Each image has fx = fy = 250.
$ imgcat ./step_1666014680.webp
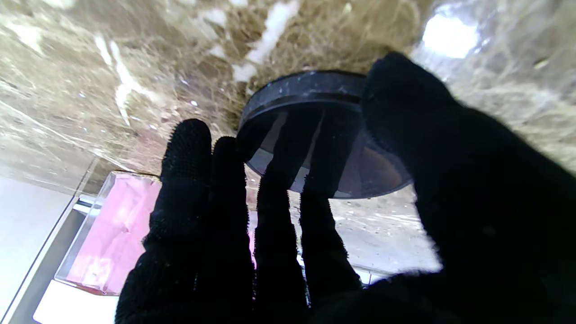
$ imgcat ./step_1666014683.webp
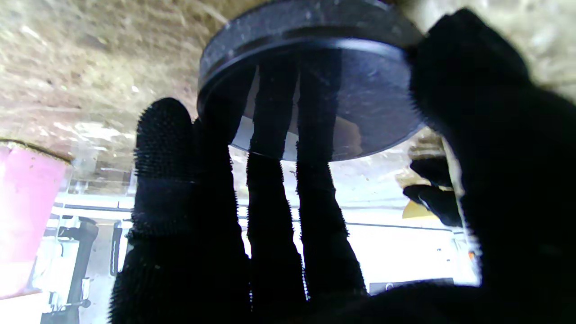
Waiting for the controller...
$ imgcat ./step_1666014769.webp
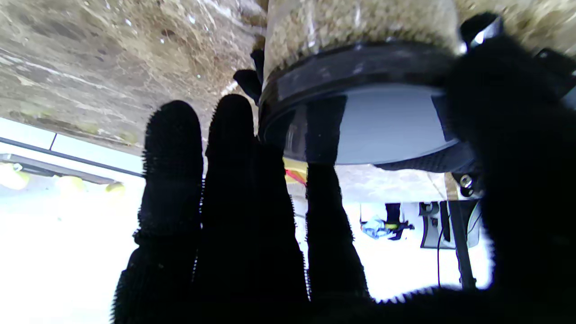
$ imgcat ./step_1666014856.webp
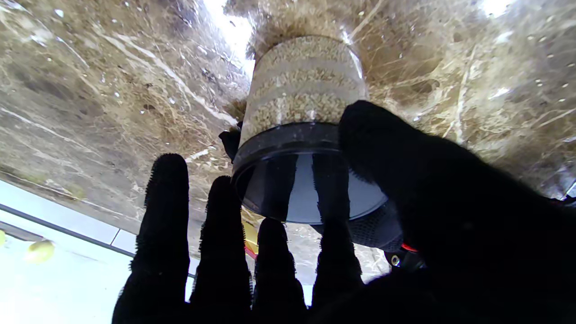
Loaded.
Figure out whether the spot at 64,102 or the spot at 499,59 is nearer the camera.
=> The spot at 499,59
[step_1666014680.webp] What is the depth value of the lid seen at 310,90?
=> About 3.8 inches
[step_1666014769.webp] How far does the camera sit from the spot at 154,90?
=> About 10.0 inches
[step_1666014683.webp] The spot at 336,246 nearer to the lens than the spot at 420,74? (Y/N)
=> N
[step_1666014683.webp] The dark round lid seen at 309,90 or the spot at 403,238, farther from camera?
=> The spot at 403,238
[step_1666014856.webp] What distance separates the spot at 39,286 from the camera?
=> About 17.5 inches
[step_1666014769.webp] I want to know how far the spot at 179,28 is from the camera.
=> About 6.9 inches
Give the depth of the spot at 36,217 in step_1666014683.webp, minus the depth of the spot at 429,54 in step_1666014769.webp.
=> 4.3 inches
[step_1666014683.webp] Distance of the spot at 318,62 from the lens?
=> About 3.2 inches
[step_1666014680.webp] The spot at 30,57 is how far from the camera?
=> About 4.6 inches
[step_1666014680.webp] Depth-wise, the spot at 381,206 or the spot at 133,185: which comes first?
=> The spot at 381,206
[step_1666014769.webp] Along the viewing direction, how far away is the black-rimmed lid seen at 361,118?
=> About 3.7 inches
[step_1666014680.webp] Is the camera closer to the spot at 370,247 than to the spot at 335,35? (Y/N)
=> N
